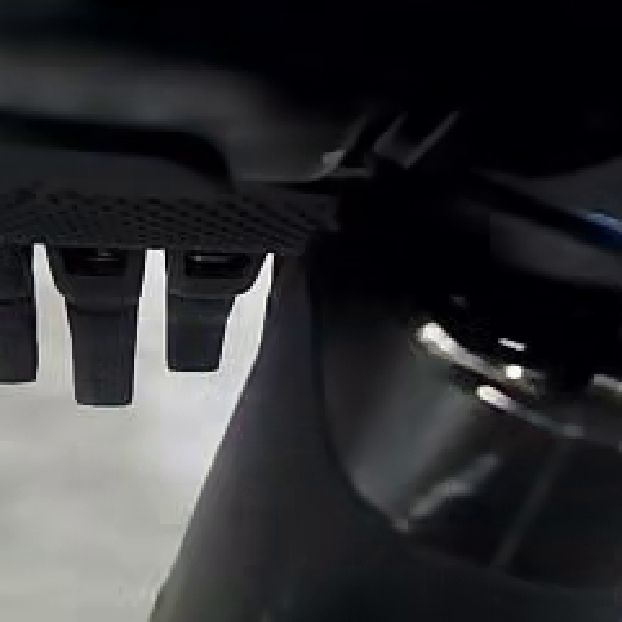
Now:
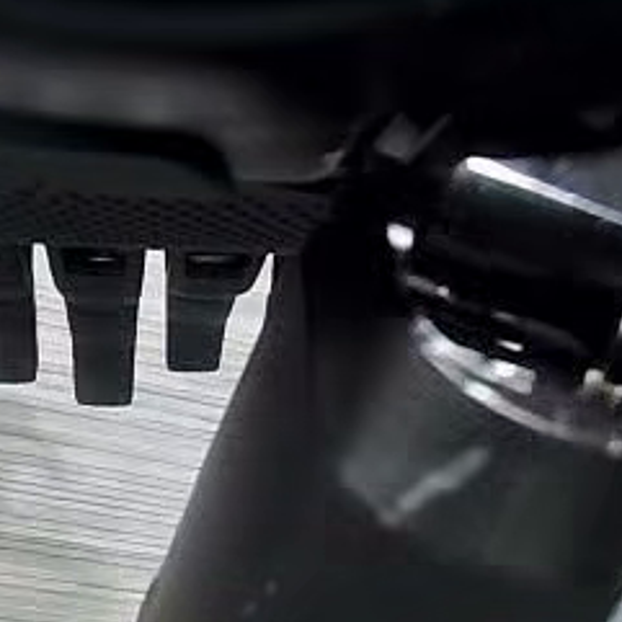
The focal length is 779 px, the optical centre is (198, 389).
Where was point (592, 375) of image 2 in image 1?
on the gripper
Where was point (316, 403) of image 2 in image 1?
on the gripper
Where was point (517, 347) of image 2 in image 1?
on the gripper
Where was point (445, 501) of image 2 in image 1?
on the gripper
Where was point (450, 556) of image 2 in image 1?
on the gripper
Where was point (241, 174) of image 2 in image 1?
on the gripper
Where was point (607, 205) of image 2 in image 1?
on the gripper
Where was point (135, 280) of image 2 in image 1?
on the gripper
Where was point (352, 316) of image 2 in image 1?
on the gripper
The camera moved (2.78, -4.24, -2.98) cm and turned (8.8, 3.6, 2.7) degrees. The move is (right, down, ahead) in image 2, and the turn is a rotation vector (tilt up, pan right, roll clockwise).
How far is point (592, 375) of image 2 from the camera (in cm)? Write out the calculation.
In image 1: it moves with the camera, so can't triangulate
Depth by eye: about 6.8 cm
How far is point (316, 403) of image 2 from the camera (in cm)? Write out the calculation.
In image 1: it moves with the camera, so can't triangulate
Depth by eye: about 7.4 cm
